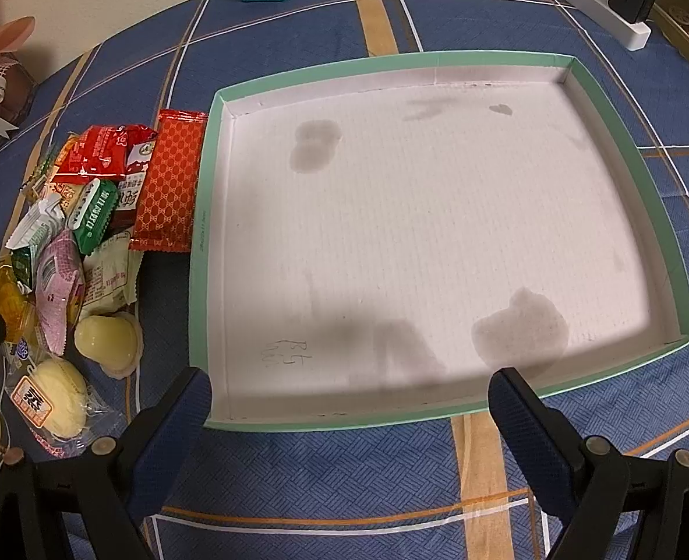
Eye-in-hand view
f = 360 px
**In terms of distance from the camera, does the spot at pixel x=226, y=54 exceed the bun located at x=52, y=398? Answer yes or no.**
yes

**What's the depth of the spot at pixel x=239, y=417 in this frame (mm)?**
approximately 186 millimetres

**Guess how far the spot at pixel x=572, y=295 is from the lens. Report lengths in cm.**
approximately 18.0 centimetres

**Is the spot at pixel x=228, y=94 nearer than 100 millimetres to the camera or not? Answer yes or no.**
no

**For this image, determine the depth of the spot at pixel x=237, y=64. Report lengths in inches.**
approximately 11.0 inches

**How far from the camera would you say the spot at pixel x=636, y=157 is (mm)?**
approximately 172 millimetres

